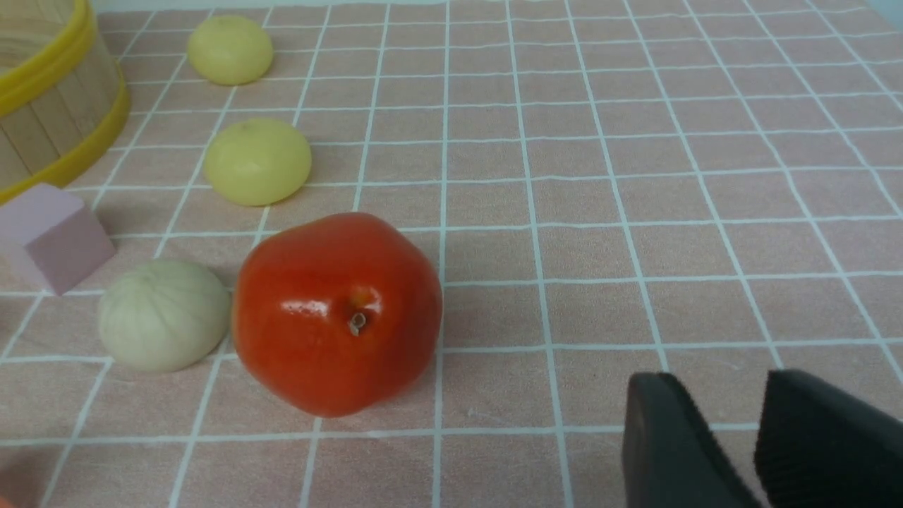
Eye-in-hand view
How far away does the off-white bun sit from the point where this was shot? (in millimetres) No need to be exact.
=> roughly 265 millimetres
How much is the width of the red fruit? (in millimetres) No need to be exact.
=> roughly 76 millimetres
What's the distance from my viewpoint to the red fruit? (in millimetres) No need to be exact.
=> roughly 213 millimetres
